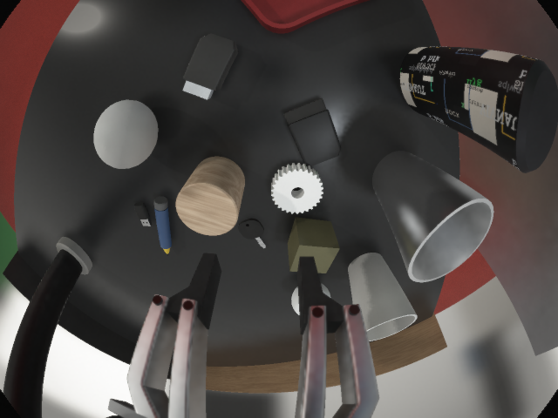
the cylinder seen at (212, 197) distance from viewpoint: 14 cm.
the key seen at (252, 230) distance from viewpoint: 22 cm.
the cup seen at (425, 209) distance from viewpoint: 11 cm.
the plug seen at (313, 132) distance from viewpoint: 16 cm.
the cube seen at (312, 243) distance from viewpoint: 19 cm.
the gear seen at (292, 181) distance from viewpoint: 18 cm.
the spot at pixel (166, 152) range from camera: 17 cm.
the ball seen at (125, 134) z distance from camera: 11 cm.
